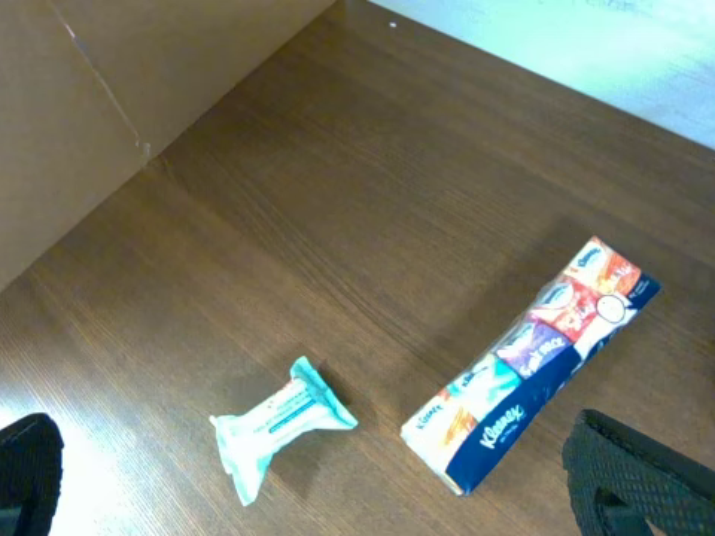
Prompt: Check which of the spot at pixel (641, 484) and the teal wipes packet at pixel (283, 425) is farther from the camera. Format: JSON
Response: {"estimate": "teal wipes packet at pixel (283, 425)"}

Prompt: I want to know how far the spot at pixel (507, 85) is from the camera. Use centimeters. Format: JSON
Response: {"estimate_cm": 65.5}

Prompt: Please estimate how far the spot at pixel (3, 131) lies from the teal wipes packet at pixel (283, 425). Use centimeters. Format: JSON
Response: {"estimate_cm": 41.0}

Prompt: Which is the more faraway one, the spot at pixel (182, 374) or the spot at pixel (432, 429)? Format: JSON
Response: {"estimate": "spot at pixel (182, 374)"}

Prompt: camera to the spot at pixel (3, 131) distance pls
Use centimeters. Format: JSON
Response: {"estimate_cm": 47.2}

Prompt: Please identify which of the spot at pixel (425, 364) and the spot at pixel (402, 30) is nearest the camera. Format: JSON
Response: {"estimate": "spot at pixel (425, 364)"}

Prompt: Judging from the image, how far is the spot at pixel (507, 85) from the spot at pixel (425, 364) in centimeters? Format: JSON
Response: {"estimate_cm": 39.9}

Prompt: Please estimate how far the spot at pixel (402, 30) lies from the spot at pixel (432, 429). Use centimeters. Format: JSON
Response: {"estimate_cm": 57.8}

